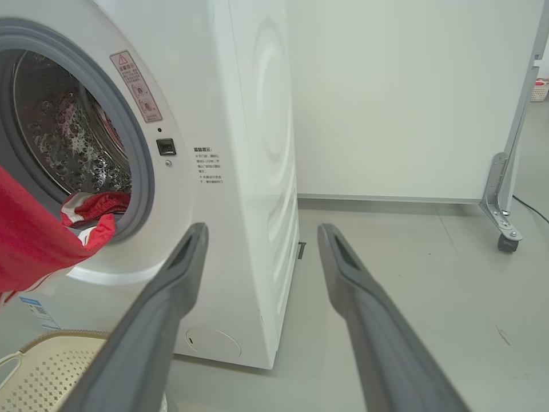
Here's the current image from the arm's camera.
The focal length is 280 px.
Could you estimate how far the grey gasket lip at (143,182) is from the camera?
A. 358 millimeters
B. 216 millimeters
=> A
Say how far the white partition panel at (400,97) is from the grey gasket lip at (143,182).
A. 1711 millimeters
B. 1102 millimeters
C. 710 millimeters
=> C
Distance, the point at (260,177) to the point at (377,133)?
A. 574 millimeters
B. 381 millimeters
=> A
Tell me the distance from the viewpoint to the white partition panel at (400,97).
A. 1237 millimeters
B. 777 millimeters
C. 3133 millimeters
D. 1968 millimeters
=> B
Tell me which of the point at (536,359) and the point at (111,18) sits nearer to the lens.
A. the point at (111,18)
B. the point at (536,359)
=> A
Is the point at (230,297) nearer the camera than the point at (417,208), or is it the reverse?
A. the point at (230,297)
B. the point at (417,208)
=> A
